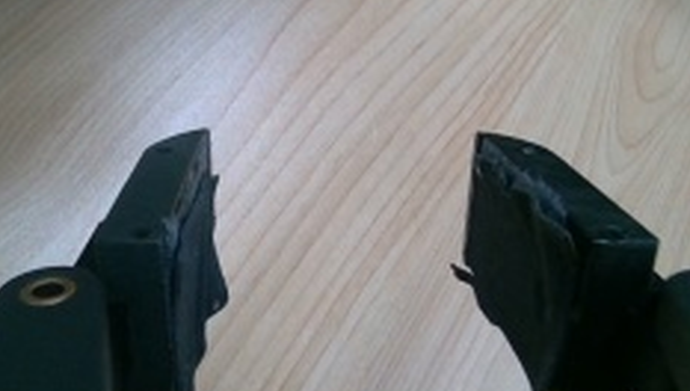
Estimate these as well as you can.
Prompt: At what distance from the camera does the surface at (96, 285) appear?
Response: It's roughly 7.1 cm from the lens.

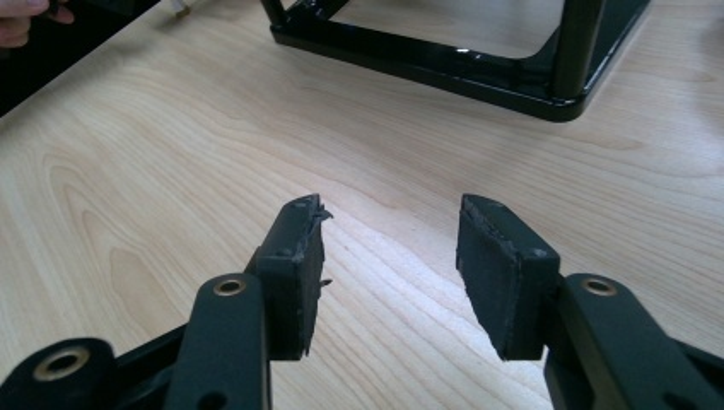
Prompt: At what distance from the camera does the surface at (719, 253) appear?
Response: It's roughly 15.1 cm from the lens.

